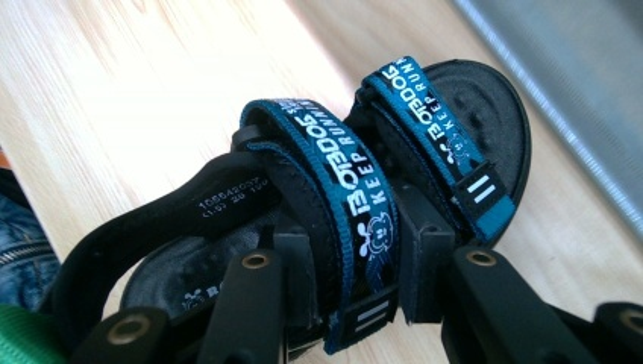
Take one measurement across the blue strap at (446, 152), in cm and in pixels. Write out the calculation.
Actual span ≈ 5.4 cm
Edges: (385, 66), (503, 230)
Apparent span = √((503 - 385)² + (230 - 66)²) = 202 px
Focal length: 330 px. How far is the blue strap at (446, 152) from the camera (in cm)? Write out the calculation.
Distance = focal length × actual span / apparent span = 330 × 5.4 / 202 = 8.8 cm
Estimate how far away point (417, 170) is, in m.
0.089
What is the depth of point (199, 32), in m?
0.219
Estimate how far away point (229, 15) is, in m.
0.219
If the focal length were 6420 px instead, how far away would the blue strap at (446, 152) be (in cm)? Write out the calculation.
Distance = focal length × actual span / apparent span = 6420 × 5.4 / 202 = 171.6 cm
